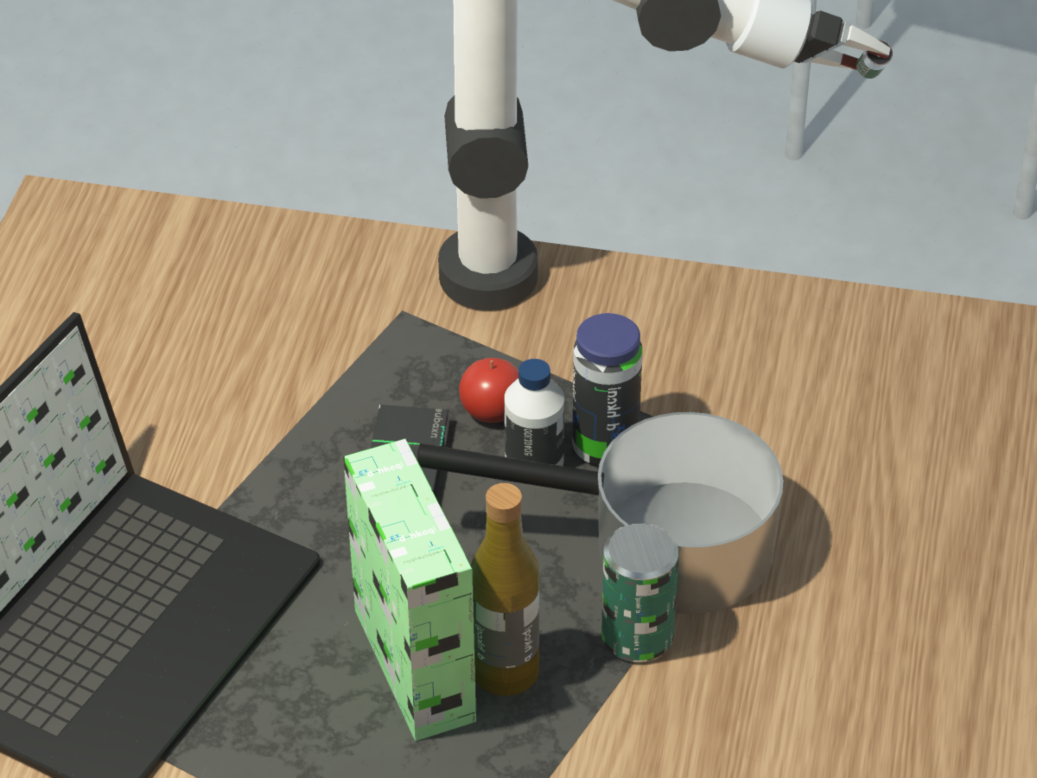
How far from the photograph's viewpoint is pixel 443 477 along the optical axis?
249.2 cm

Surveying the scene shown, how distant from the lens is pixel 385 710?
2.292m

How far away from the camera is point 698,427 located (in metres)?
2.429

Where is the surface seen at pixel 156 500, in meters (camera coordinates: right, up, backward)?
(-0.345, -0.107, -2.456)

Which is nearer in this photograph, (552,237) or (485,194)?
(485,194)

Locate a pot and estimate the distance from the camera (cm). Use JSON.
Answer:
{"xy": [671, 492], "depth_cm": 247.2}

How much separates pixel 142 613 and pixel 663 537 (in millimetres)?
486

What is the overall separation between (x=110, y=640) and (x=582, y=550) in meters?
0.446

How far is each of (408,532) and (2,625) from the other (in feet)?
1.417

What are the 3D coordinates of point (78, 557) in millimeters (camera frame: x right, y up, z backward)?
(-412, -157, -2405)

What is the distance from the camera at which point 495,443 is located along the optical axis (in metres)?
2.525

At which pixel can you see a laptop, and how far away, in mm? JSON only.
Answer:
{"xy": [113, 581], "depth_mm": 2384}

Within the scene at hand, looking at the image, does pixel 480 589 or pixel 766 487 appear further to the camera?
pixel 766 487

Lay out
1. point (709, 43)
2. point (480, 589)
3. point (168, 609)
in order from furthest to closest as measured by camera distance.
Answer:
point (709, 43) > point (168, 609) > point (480, 589)

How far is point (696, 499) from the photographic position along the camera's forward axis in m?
2.465

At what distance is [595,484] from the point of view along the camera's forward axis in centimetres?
236.0

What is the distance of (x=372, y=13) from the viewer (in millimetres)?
4451

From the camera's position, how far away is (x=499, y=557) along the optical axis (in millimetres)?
2190

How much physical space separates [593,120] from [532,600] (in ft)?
6.921
